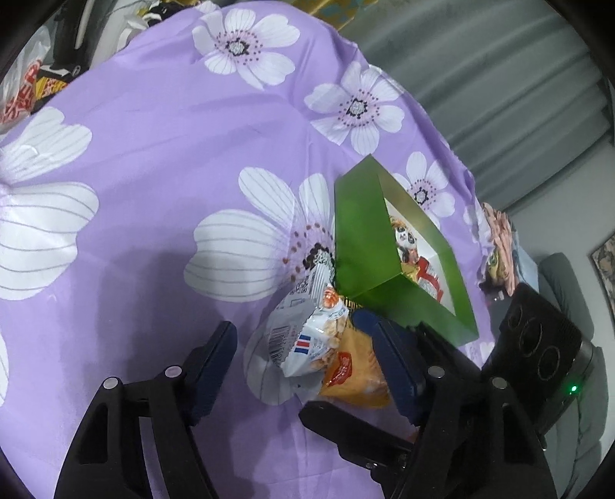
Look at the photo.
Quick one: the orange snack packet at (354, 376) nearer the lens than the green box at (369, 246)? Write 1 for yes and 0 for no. 1
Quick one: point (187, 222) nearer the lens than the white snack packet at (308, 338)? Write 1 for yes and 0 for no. 0
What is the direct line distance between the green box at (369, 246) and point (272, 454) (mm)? 182 mm
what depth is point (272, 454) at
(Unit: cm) 10 cm
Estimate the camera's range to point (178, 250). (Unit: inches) 5 in
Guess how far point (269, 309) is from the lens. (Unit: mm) 160 mm
